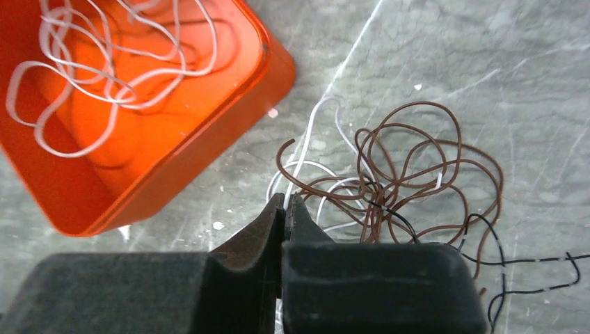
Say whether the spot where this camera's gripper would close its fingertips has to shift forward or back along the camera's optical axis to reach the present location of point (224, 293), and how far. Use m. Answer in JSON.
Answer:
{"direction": "back", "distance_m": 0.108}

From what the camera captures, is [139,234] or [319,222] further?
[139,234]

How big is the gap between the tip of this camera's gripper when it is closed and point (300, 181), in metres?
0.061

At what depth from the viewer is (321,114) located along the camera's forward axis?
20.6 centimetres

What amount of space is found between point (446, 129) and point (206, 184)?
6.77 inches

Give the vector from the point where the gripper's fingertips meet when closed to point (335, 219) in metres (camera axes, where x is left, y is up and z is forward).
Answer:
(-0.030, -0.019, 0.059)

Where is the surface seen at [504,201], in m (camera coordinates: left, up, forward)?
(-0.125, -0.022, 0.183)

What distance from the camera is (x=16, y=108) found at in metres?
0.225

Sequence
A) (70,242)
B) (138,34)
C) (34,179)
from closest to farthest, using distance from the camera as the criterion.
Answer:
(34,179), (138,34), (70,242)

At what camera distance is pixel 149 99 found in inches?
9.22

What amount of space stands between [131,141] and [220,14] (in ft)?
0.399

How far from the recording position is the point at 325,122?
0.206m

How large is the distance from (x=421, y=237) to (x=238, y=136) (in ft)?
0.467

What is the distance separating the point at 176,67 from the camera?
0.749 ft

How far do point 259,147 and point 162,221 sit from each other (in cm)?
10.3

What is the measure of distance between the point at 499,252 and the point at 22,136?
1.095ft

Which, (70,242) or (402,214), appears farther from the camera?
(70,242)

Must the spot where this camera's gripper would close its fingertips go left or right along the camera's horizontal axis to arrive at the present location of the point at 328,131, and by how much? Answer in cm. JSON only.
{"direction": "right", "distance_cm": 2.4}

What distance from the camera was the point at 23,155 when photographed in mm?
206

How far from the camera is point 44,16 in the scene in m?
0.233

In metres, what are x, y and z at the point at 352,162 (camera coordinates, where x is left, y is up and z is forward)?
(-0.035, 0.002, 0.203)

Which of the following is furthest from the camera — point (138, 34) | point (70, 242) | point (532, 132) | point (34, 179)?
point (70, 242)

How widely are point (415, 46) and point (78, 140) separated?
0.273 meters

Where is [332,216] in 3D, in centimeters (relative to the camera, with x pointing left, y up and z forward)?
(-2.2, -3.5, 20.8)

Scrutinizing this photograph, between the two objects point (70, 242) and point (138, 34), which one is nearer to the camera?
point (138, 34)

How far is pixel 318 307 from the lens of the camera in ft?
0.097

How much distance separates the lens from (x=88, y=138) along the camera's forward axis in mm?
251
